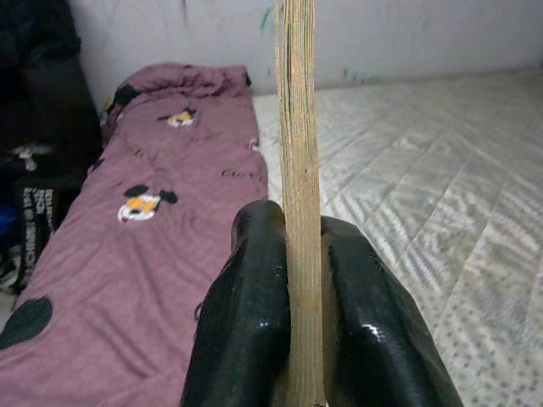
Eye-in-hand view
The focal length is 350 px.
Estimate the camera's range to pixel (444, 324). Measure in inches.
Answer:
18.7 in.
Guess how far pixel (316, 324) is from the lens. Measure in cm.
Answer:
7.3 cm.
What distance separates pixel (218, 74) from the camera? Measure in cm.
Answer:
121.7 cm.
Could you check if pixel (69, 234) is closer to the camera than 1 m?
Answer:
Yes.
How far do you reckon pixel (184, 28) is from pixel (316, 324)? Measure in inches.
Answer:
52.4 in.
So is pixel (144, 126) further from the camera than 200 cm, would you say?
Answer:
No.
